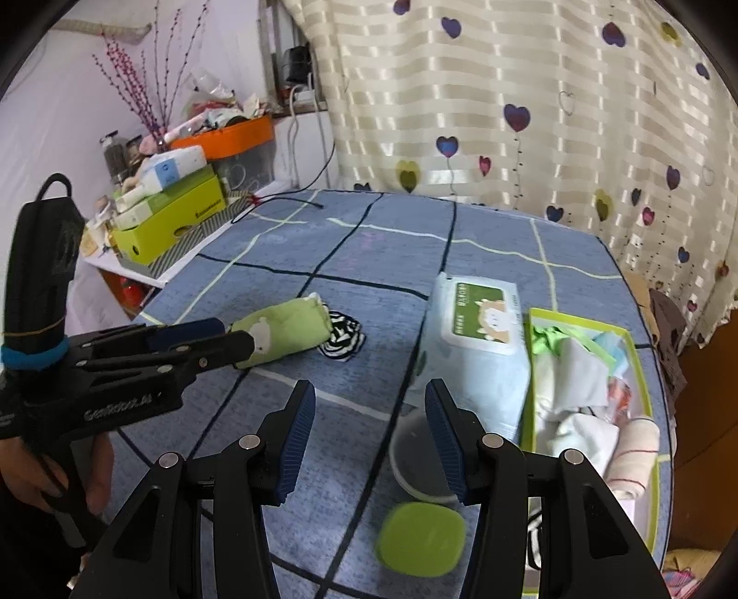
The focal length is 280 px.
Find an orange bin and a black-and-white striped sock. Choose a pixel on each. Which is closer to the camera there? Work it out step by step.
Orange bin: at (231, 138), depth ~ 52.8 cm
Black-and-white striped sock: at (344, 339), depth ~ 27.5 cm
Depths: 27.5 < 52.8
Closer: black-and-white striped sock
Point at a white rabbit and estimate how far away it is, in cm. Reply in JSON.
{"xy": [260, 335], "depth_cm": 27.6}
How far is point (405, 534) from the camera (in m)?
0.125
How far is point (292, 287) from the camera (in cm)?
37.5
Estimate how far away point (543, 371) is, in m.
0.234
